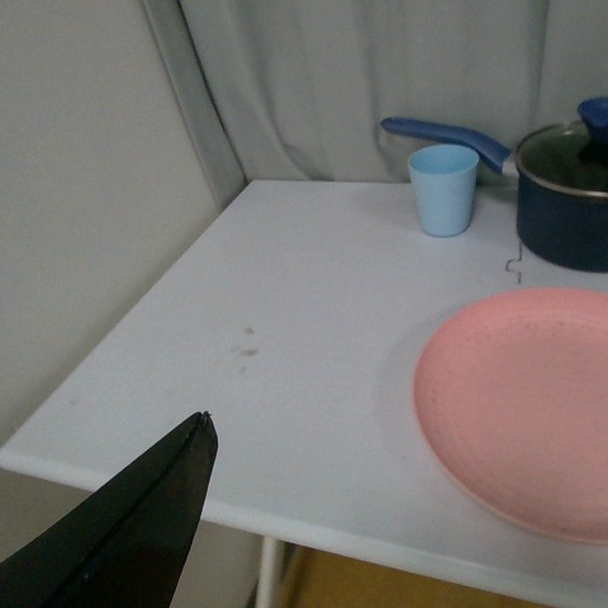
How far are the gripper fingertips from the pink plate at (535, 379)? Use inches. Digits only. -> 13.5
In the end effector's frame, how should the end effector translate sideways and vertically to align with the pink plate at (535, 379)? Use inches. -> 5.2 right / 7.4 down
